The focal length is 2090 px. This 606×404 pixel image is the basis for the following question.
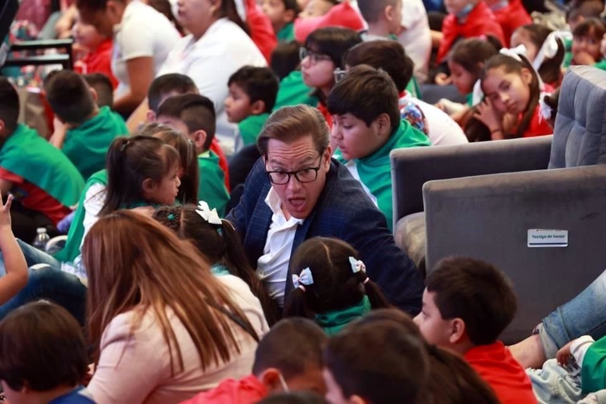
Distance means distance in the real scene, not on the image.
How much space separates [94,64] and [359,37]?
3.15m

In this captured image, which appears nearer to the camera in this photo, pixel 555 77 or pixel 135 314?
pixel 135 314

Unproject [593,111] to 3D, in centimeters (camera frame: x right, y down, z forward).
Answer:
(84, -26, 604)

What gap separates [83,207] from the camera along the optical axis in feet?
22.3

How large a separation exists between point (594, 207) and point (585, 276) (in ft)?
0.72

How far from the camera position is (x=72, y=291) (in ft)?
20.2

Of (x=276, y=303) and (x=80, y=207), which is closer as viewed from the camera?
(x=276, y=303)

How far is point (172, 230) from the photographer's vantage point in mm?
5020

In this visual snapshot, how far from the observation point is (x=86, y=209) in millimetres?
6723

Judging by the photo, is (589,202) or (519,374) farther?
(589,202)

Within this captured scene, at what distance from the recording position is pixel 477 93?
9.29m

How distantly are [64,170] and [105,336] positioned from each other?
440 centimetres

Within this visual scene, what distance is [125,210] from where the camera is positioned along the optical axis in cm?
445

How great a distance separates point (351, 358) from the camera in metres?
3.17

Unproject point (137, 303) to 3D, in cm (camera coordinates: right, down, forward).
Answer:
(-33, 20, 421)

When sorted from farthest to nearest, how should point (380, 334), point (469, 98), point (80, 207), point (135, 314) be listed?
point (469, 98)
point (80, 207)
point (135, 314)
point (380, 334)

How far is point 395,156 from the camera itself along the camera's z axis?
666 centimetres

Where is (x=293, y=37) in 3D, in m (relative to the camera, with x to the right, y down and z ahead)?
(-0.06, -1.07, 13.55)

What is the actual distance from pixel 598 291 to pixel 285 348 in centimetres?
187

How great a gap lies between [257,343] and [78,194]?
440cm

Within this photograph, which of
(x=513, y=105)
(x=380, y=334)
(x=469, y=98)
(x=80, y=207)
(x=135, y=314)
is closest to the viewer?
(x=380, y=334)

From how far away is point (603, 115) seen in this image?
6.00 m

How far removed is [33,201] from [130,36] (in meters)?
2.35
